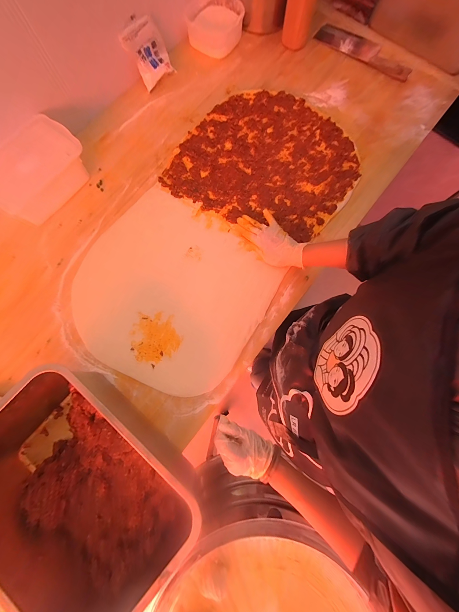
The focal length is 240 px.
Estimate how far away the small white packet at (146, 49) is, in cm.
70.6
